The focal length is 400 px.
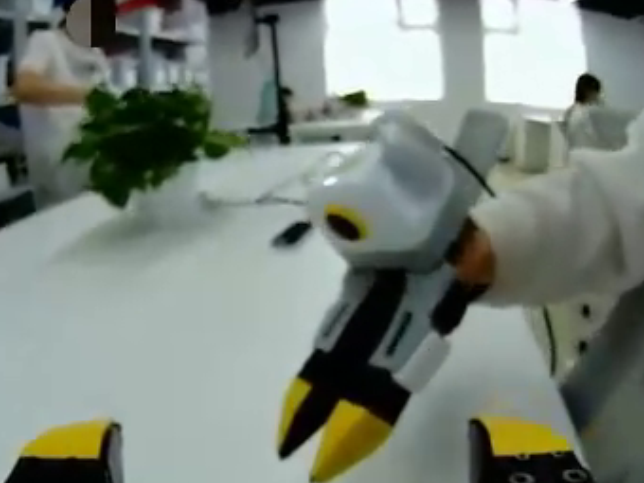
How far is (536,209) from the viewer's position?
240 millimetres

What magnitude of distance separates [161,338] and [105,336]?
0.246 ft

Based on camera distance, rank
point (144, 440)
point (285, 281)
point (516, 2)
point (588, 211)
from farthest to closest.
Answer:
point (516, 2)
point (285, 281)
point (144, 440)
point (588, 211)

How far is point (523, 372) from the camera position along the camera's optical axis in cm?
32.9

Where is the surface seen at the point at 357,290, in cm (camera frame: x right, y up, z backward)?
(2.3, -3.2, -25.7)

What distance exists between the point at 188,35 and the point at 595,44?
5372 mm

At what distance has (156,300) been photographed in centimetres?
49.4

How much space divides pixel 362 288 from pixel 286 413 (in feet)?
0.298

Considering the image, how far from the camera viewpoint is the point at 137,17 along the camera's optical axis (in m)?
2.909

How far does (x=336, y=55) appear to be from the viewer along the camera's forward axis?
4875 millimetres

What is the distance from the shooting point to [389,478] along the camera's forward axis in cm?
23.8

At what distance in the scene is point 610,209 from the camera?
229 millimetres

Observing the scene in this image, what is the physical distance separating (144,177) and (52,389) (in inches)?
19.16

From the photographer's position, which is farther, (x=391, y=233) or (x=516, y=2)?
(x=516, y=2)

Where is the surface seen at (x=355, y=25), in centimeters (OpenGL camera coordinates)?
(47.9, 282.0, -473.9)

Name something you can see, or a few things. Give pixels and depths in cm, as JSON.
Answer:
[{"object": "person", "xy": [63, 57], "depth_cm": 120.2}]

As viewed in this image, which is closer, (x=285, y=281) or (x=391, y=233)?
(x=391, y=233)

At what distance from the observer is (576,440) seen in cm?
24.1
